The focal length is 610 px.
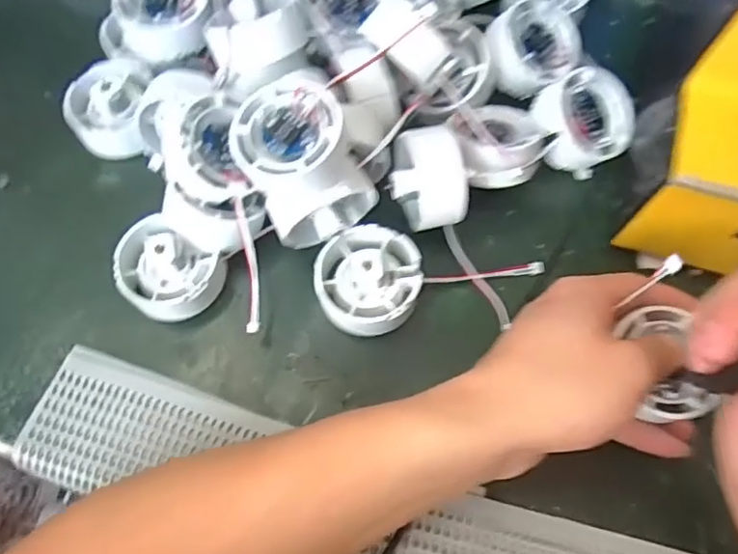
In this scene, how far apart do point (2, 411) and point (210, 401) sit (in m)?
0.106

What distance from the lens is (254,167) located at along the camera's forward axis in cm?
29.0

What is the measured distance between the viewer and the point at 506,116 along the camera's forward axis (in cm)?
36.2

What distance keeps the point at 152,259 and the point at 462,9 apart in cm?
25.1

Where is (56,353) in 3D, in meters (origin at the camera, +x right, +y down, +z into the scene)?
(-0.167, 0.041, 0.328)

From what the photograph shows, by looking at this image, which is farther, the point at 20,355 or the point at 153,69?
the point at 153,69

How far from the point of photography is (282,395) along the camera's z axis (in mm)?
318

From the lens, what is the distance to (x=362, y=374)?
32.3cm

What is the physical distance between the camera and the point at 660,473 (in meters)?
0.304

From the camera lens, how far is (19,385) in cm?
32.1

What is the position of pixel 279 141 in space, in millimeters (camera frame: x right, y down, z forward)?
(-43, -65, 293)

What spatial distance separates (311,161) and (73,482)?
0.635ft

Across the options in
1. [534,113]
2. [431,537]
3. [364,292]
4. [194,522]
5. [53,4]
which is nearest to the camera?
[194,522]

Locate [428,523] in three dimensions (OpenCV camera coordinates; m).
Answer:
(0.028, 0.117, 0.291)

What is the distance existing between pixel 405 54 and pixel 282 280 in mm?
138

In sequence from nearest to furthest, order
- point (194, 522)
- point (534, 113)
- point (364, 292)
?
point (194, 522), point (364, 292), point (534, 113)

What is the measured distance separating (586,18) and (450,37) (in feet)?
0.395

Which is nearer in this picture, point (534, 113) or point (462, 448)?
point (462, 448)

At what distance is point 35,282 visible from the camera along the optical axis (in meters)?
0.342

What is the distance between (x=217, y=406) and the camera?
317 millimetres

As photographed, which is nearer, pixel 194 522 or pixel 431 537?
pixel 194 522

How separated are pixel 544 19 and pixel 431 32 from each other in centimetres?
10.5

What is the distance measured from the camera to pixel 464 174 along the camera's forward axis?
1.028 feet
